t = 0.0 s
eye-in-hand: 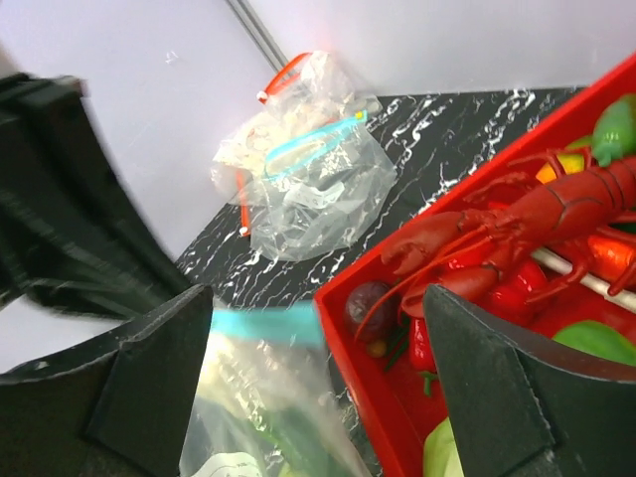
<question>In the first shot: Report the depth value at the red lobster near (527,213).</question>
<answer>0.316 meters</answer>
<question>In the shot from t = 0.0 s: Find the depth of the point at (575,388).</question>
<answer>0.061 meters</answer>
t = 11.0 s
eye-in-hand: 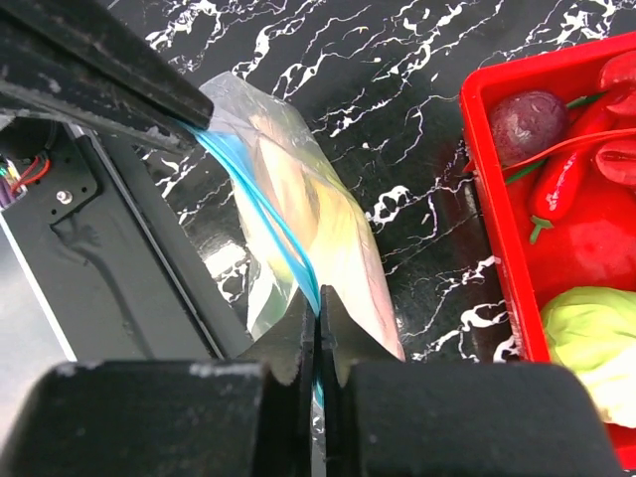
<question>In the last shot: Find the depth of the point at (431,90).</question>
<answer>0.377 meters</answer>
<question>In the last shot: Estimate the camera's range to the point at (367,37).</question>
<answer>0.393 meters</answer>
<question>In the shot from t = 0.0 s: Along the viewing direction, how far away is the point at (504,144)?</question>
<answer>0.516 meters</answer>
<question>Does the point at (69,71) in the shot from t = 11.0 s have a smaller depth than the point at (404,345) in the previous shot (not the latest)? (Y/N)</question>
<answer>Y</answer>
